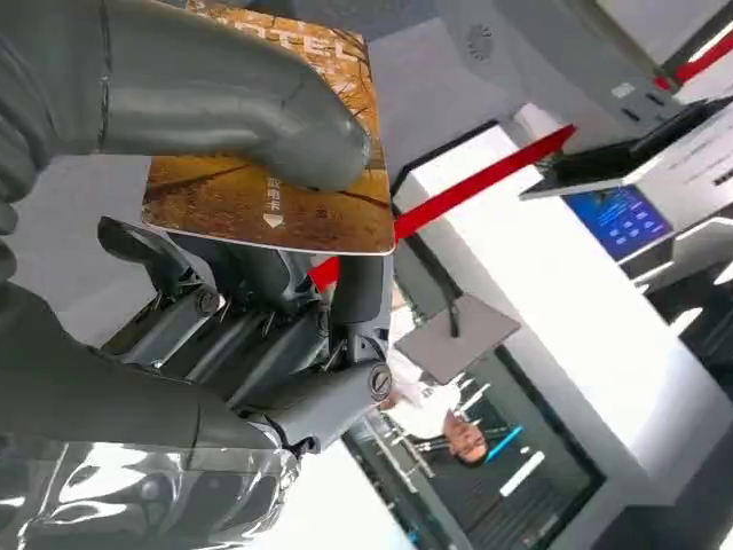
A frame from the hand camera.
Question: Roughly how far is the point at (419, 178) from the point at (361, 500) in the actual scene, in centimeters? A rough figure will do. Don't use digits.
Answer: two hundred nine centimetres

Question: Distance of the point at (462, 343) from camera < 70 centimetres? (Y/N)
Answer: N

Question: Let me know the depth of the point at (419, 178). [centimeters] A rough figure will do. Don't use digits.
Answer: three hundred forty-two centimetres

Question: What is the direct line distance between the point at (462, 343) and the point at (711, 179), in centimeters? A rough figure will do. Don't use digits.
Answer: six hundred centimetres

Question: Along the optical axis, what's the offset from the point at (590, 150) to the point at (682, 259), in centimeters? A rough figure will do. Don't use digits.
Answer: four hundred seventy-seven centimetres

Question: Check whether the point at (711, 179) lies at a greater depth than the point at (600, 311). (Y/N)
Answer: Y

Question: What is the true 3D distance from the point at (682, 259) to the point at (590, 150), in centimeters? A rough figure will do. Don't use digits.
Answer: five hundred seventy-six centimetres

Question: At what distance from the camera does the point at (361, 500) appear, in centimeters? A rough figure will do. Don't use digits.
Answer: two hundred eighty-five centimetres

